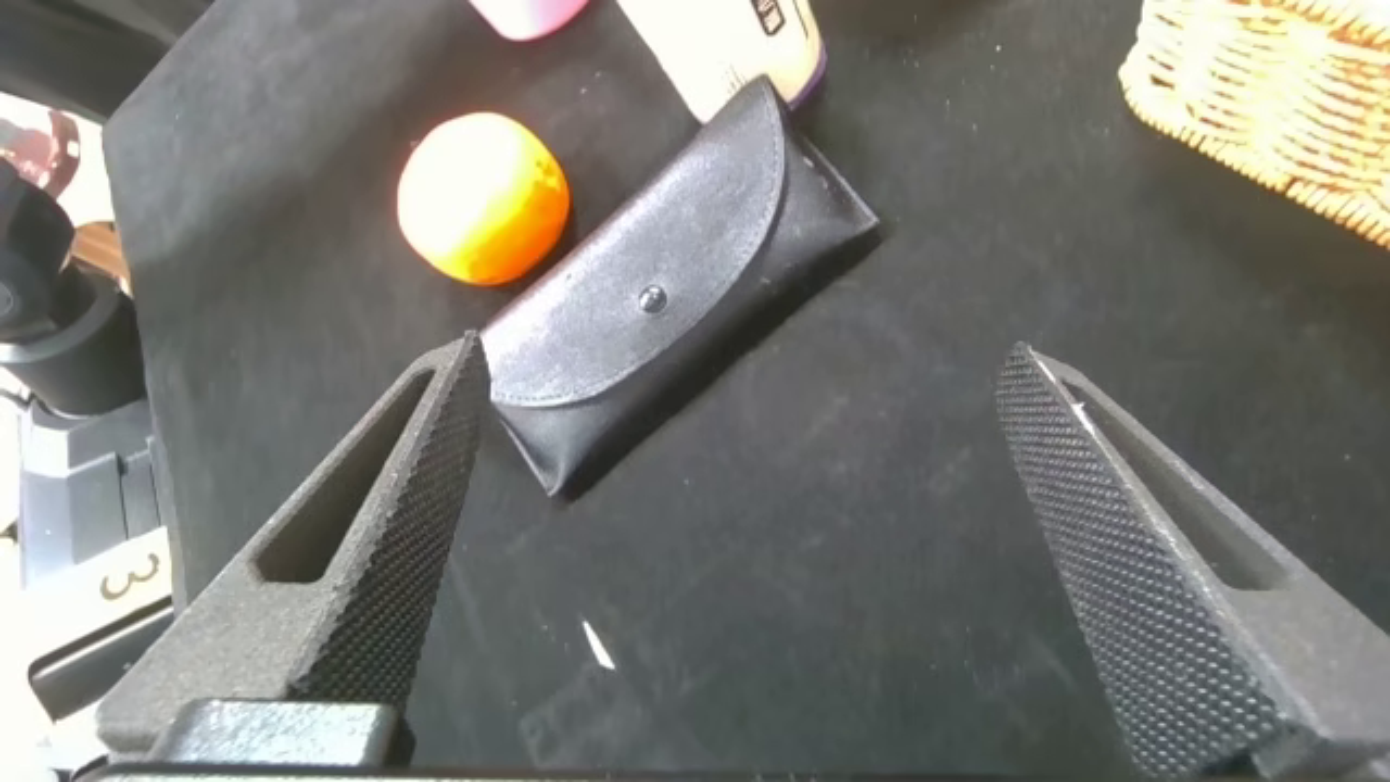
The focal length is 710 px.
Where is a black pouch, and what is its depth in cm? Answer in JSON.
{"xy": [750, 213], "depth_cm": 25.0}
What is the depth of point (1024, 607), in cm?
19.7
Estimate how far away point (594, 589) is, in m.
0.26
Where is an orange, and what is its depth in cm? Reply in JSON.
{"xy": [485, 187], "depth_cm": 29.6}
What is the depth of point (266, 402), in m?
0.39
